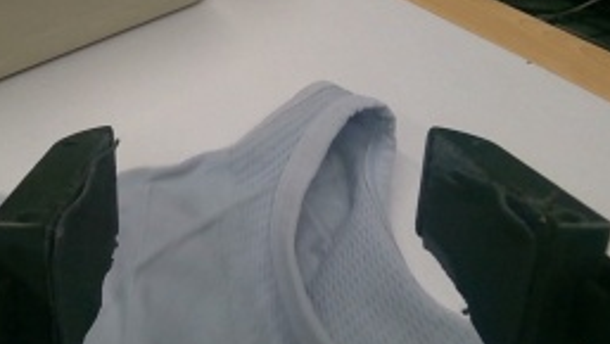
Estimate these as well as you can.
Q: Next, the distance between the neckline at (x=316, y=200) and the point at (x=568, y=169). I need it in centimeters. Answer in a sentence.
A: The Euclidean distance from the neckline at (x=316, y=200) to the point at (x=568, y=169) measures 14.3 cm.
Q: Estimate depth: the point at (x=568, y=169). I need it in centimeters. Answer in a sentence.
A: The distance from the camera to the point at (x=568, y=169) comes out to 29.2 cm.
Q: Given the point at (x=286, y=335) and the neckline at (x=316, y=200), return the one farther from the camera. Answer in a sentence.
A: Comparing the neckline at (x=316, y=200) and the point at (x=286, y=335), the more distant object is the neckline at (x=316, y=200).
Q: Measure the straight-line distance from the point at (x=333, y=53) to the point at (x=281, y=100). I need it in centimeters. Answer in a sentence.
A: A straight line from the point at (x=333, y=53) to the point at (x=281, y=100) would be 6.2 cm long.
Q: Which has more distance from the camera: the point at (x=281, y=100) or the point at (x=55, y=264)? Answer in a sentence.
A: Depth comparison of the point at (x=55, y=264) and the point at (x=281, y=100): the farther is the point at (x=281, y=100).
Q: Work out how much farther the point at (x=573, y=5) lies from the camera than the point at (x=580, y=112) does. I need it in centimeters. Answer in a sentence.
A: The extra depth of the point at (x=573, y=5) over the point at (x=580, y=112) is 130.5 cm.
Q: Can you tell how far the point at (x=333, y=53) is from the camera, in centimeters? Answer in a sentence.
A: The z-distance from the camera to the point at (x=333, y=53) is 33.1 cm.
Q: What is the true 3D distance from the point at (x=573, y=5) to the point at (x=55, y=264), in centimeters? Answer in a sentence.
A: The straight-line distance between the point at (x=573, y=5) and the point at (x=55, y=264) is 184.3 cm.
